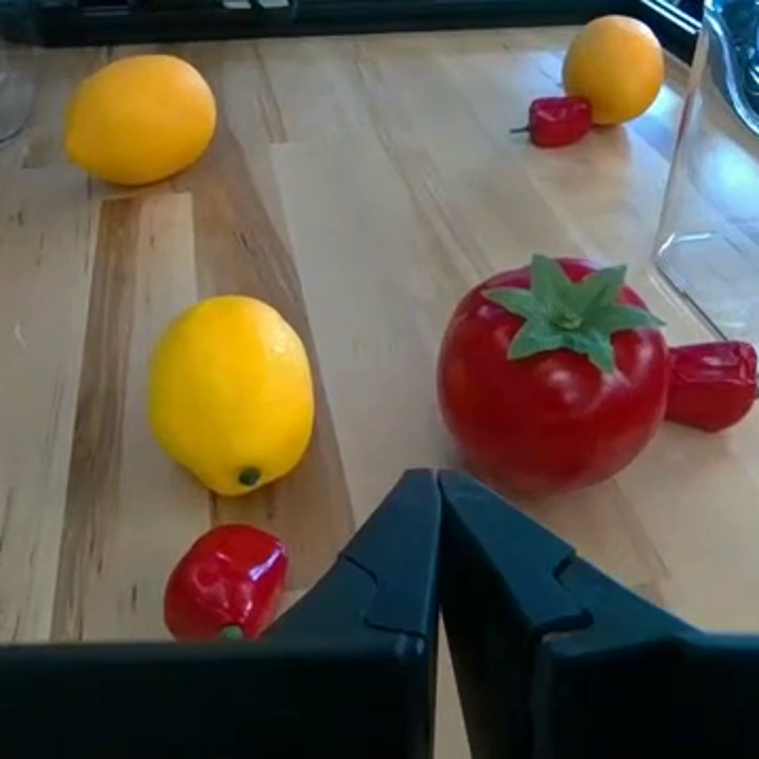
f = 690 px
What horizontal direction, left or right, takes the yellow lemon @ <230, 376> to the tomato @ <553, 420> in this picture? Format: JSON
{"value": "right"}
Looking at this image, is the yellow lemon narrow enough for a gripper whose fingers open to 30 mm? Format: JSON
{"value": false}
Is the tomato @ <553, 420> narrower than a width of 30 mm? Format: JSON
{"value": false}
